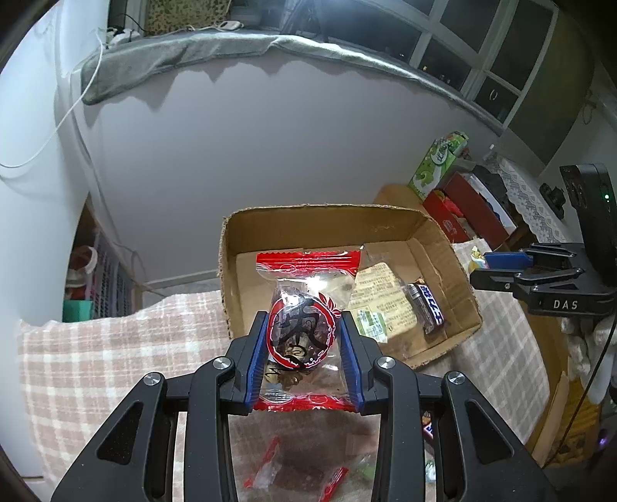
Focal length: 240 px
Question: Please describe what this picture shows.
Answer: A black gripper with blue pads holds a clear packet with red ends in front of an open cardboard box containing other wrapped items, while a second gripper is visible at the right.

Question: Need depth of the cardboard box near (309, 220) from the camera. Answer in millimetres.
Answer: The cardboard box near (309, 220) lies at roughly 249 millimetres from the camera.

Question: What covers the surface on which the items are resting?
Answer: The surface is covered with a pale checkered cloth.

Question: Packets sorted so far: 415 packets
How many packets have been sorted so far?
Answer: 415 packets

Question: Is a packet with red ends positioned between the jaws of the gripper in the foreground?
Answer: Yes, a clear packet with red ends is between the gripper's jaws.

